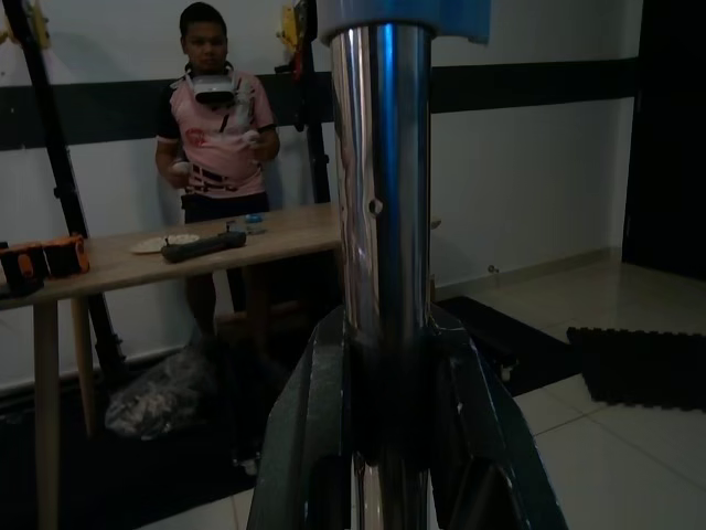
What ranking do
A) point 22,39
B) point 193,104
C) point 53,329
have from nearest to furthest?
point 53,329 → point 22,39 → point 193,104

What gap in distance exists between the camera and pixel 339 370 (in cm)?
7.5

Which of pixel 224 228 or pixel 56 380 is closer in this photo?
pixel 56 380

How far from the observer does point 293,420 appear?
0.07 m

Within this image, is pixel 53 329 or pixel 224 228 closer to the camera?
pixel 53 329

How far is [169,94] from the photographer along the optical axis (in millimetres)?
1540

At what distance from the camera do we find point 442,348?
80 mm

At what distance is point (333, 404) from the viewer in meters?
0.07

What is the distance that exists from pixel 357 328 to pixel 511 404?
28mm

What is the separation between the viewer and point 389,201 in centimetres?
7.2

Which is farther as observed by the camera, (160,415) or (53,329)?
(160,415)

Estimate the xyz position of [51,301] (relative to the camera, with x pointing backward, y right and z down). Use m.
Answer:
(-0.847, -0.591, 0.066)

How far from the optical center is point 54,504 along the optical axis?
94.3 centimetres

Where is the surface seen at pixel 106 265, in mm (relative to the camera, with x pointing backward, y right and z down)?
(-992, -564, -6)

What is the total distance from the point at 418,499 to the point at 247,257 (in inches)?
35.05

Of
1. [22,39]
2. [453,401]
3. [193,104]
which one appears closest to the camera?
[453,401]

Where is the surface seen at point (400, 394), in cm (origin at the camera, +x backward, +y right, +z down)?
(-8.0, 0.8, 2.3)

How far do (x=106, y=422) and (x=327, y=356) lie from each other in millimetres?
1627

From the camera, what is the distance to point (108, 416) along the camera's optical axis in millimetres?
1414

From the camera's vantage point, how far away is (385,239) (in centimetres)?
7.4

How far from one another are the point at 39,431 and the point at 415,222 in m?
1.16

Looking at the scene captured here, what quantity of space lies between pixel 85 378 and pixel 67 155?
711 millimetres
